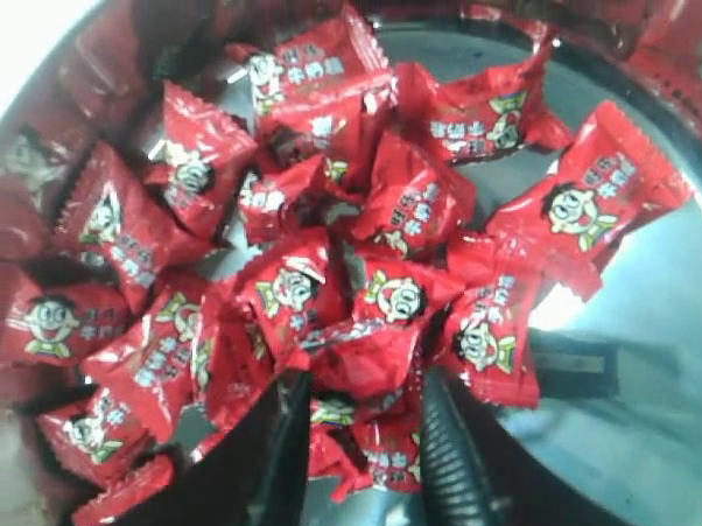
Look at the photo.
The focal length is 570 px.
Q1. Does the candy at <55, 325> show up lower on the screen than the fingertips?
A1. no

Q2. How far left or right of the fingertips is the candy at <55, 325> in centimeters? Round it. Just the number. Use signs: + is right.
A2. -8

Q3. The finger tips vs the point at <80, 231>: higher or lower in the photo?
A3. lower

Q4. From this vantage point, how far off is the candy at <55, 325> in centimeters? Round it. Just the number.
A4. 15

